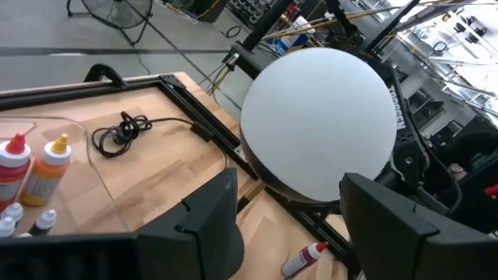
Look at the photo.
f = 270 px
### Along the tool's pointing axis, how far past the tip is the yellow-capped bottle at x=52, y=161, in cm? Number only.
18.9

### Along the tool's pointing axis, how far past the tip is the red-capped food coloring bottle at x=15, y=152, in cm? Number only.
16.6

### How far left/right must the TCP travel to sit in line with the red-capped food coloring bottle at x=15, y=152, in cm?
28.3 to the left

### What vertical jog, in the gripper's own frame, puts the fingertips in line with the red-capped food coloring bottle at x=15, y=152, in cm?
6.1 down

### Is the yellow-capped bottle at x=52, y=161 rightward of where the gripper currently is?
no

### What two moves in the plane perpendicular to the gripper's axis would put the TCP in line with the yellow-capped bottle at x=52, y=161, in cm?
26.7 to the left, 8.4 down

